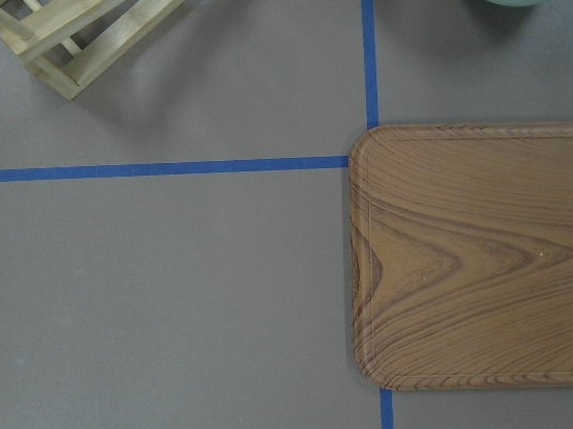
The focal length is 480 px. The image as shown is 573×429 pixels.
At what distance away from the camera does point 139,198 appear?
0.404 meters

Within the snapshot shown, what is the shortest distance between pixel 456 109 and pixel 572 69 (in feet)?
0.346

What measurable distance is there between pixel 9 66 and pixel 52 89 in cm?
4.2

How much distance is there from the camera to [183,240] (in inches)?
15.89

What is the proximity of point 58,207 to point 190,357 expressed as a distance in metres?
0.168

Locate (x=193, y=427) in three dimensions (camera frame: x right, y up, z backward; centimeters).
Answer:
(-7.6, -17.6, -39.8)

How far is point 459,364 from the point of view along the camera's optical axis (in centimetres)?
39.7

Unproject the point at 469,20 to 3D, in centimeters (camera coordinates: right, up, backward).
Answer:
(15.6, 16.6, -41.7)

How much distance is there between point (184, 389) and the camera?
0.399 meters

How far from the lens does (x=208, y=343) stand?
40.1 cm

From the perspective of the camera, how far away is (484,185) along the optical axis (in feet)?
1.317

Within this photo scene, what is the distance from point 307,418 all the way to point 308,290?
4.13 inches

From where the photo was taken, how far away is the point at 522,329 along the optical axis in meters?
0.399

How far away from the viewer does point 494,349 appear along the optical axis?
398mm

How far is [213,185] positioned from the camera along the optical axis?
0.406m

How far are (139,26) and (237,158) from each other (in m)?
0.134

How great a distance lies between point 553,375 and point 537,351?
24mm

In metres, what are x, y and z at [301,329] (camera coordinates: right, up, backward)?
(0.012, -0.096, -0.403)
